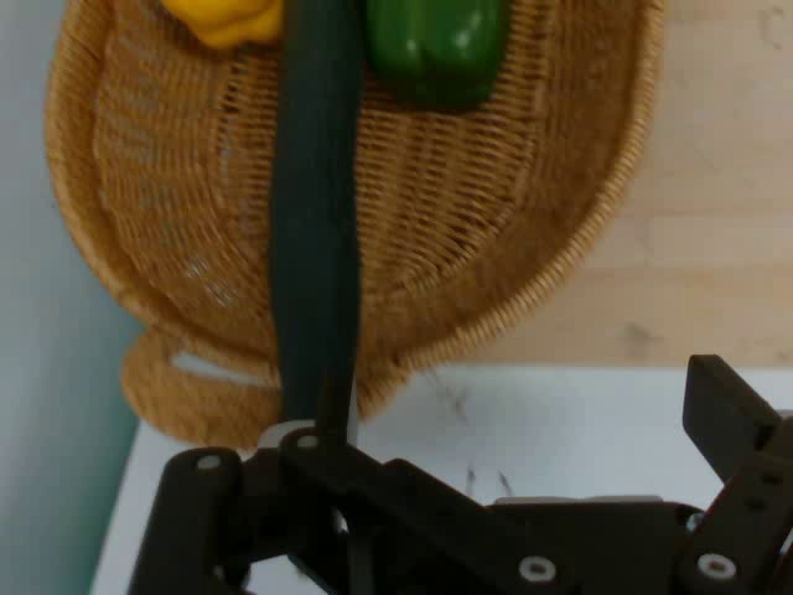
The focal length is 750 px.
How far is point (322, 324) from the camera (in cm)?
26.6
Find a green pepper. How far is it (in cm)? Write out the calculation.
Pixel: (439, 50)
Edge pixels: (369, 54), (504, 54)
Span in pixels = 504 - 369 = 135 px
True span ≈ 5.8 cm
Depth = focal length × true span / span in pixels = 750 × 5.8 / 135 = 32.2 cm
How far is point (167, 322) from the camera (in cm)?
30.7
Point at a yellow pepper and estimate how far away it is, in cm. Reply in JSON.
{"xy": [224, 24], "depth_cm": 36.1}
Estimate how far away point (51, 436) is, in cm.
41.9
